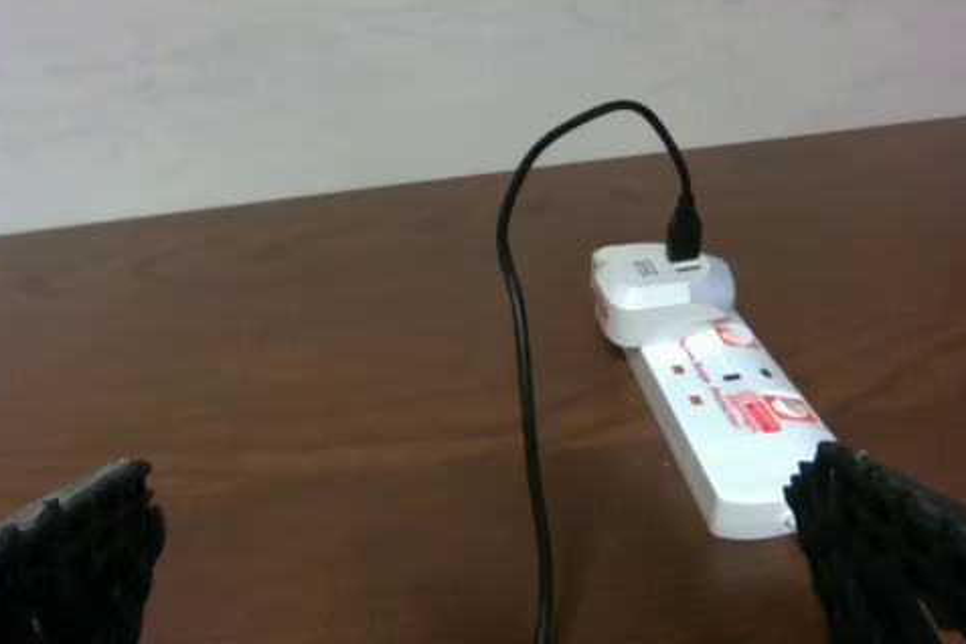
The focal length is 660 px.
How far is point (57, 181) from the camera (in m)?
0.603
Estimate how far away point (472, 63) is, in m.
0.573
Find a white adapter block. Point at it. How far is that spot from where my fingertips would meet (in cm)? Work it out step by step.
Where the fingertips would meet: at (456, 518), depth ≈ 9.5 cm
White adapter block: at (744, 430), depth ≈ 28.1 cm
Ahead = object depth − fingertip depth = 28.1 − 9.5 = 18.6 cm
Right of the fingertips ≈ 12.3 cm
Down from the fingertips ≈ 3.1 cm
Distance = √(ahead² + right² + down²) = √(18.6² + 12.3² + 3.1²) = 22.5 cm
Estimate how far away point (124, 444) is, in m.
0.356
